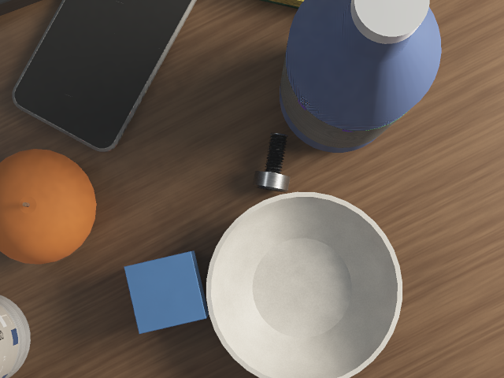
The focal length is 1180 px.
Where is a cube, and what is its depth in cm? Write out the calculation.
Location: (166, 292)
Edge pixels: (132, 300), (201, 284)
Size in pixels = √((201 − 132)² + (300 − 284)²) = 71 px
Physical size ≈ 4.3 cm
Depth = focal length × physical size ÷ size in pixels = 1180 × 4.3 ÷ 71 = 71.5 cm
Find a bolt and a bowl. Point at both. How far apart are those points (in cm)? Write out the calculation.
Bolt: pixel (273, 166), depth ≈ 75.0 cm
Bowl: pixel (304, 288), depth ≈ 75.8 cm
Offset in the image plane ≈ 8.1 cm
Depth offset = 75.8 − 75.0 = 0.8 cm
Straight-line distance = √(offset in the image plane² + depth offset²) = √(8.1² + 0.8²) = 8.1 cm
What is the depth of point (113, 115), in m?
0.759
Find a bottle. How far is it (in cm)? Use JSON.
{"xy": [356, 68], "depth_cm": 53.7}
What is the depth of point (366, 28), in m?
0.470
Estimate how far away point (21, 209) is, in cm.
69.9
